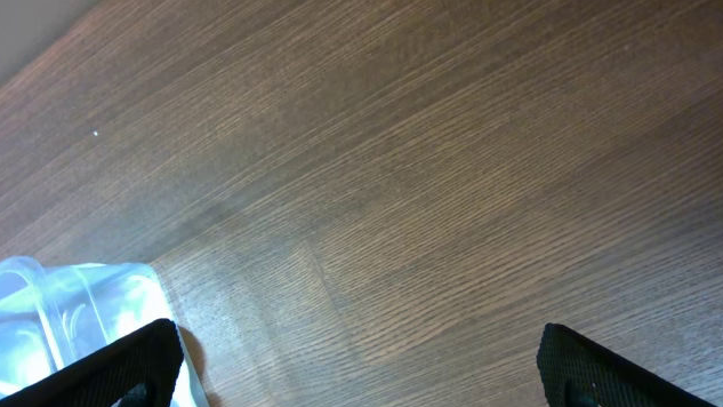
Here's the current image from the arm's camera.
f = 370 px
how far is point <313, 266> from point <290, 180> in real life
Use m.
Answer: About 0.067 metres.
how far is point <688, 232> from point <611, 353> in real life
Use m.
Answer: About 0.204 metres.
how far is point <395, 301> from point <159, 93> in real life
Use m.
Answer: About 0.259 metres.
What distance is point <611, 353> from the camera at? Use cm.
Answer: Depth: 7.5 centimetres.
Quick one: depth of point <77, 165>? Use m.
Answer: Its depth is about 0.327 metres.
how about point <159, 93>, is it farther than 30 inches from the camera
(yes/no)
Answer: no
